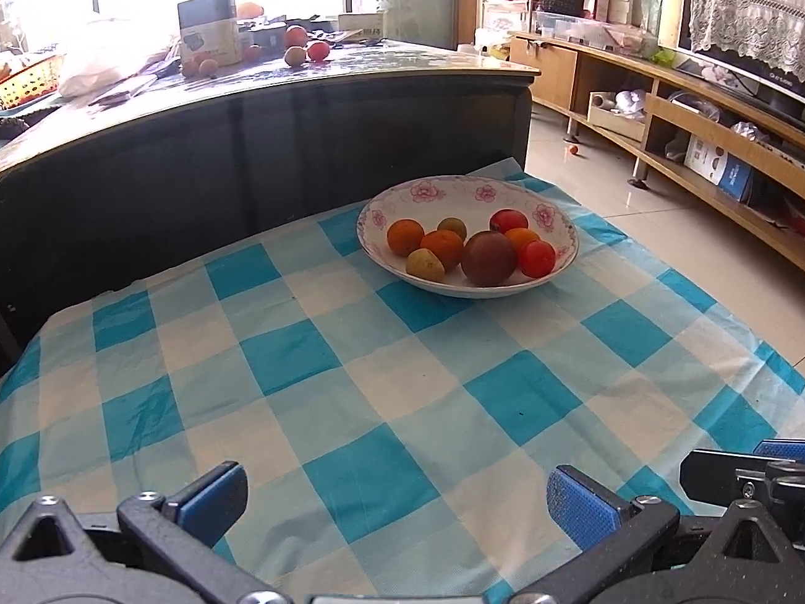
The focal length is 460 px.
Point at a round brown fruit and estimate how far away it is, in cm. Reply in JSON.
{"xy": [490, 258], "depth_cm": 32.1}
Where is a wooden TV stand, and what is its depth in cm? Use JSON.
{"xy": [572, 71], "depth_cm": 130.6}
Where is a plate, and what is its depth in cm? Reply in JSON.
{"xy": [428, 200], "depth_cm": 41.3}
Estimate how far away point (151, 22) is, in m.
0.664
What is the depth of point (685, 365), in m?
0.287
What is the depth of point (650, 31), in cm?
117.6
